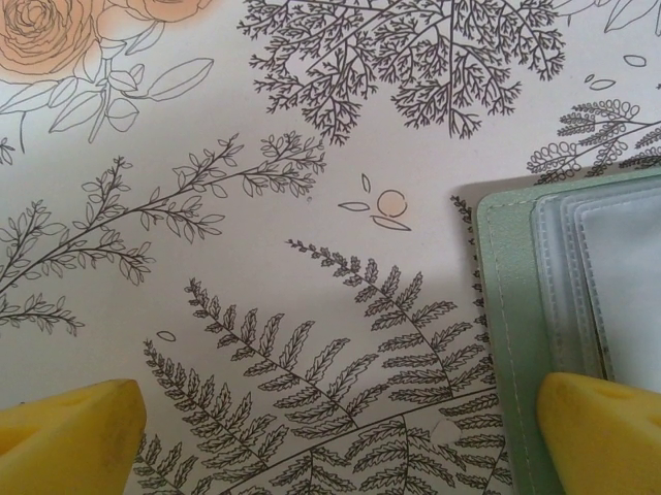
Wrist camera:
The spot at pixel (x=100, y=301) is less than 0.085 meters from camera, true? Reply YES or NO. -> NO
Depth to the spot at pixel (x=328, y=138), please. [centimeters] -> 11 centimeters
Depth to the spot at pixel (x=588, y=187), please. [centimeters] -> 10 centimeters
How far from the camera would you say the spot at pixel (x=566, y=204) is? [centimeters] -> 10 centimeters
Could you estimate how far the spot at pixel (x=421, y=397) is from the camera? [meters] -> 0.10 meters
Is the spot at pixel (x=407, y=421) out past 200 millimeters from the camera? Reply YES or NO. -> NO
